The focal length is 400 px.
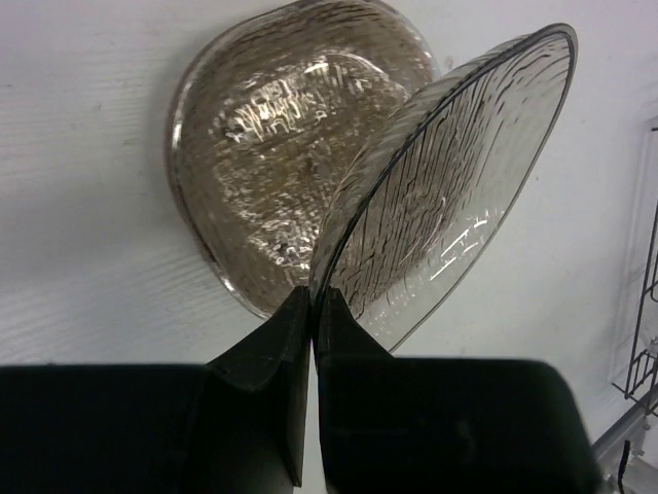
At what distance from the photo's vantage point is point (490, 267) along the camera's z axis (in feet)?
1.075

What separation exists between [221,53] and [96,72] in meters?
0.049

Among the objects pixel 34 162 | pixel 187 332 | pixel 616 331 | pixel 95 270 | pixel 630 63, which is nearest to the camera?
pixel 34 162

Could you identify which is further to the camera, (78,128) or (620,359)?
(620,359)

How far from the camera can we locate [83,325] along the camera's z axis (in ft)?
0.571

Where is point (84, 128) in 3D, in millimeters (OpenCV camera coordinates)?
(-96, -48, 154)

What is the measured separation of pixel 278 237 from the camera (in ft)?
0.659

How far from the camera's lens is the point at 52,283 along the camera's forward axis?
0.163m

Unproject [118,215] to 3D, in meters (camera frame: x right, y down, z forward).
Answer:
(-0.090, -0.016, 0.169)

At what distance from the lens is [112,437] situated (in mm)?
30

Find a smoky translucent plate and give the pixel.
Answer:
(453, 196)

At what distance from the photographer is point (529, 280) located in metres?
0.367

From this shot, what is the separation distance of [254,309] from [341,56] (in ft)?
0.432

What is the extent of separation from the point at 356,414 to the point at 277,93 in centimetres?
17.1

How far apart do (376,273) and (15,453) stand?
0.472 ft

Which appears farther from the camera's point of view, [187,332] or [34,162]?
[187,332]

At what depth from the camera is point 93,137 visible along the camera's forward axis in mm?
156

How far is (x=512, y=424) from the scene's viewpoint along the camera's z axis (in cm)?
3.1
